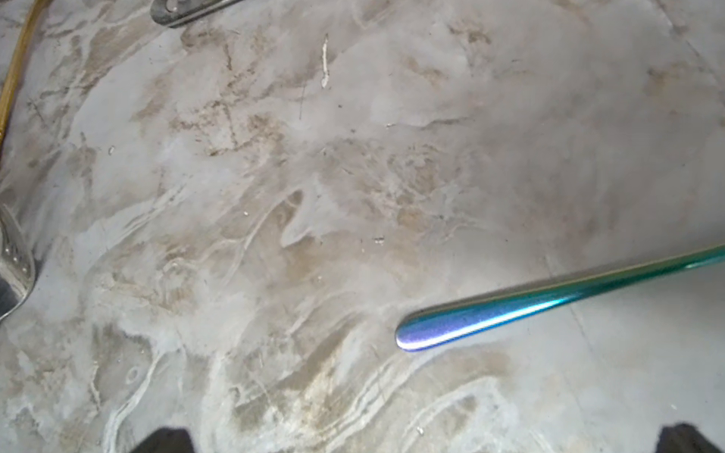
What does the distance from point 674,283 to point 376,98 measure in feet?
0.37

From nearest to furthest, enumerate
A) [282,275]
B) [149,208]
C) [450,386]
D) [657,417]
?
1. [657,417]
2. [450,386]
3. [282,275]
4. [149,208]

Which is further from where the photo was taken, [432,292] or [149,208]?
[149,208]

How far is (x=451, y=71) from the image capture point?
6.71 inches

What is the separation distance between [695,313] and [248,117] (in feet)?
0.56

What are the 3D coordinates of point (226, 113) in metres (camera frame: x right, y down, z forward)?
(-0.054, -0.044, 0.211)

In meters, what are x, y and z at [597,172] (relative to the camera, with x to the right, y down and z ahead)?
(0.075, -0.016, 0.153)

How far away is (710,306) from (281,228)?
0.15 meters

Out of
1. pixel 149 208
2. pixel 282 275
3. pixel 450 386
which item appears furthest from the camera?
pixel 149 208

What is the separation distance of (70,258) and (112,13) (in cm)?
10.4

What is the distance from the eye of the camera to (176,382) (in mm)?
229

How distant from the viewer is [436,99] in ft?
0.57

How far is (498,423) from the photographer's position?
0.17 meters

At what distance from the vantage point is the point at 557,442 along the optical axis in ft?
0.54

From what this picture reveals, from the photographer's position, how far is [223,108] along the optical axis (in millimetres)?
211

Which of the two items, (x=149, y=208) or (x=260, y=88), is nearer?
(x=260, y=88)

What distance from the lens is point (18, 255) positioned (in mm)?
263

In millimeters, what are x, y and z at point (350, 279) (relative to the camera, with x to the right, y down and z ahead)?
(-3, 17, 191)

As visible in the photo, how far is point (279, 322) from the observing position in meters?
0.20

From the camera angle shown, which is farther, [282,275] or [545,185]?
[282,275]

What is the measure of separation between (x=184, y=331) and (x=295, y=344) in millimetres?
52

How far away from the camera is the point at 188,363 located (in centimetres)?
22.5
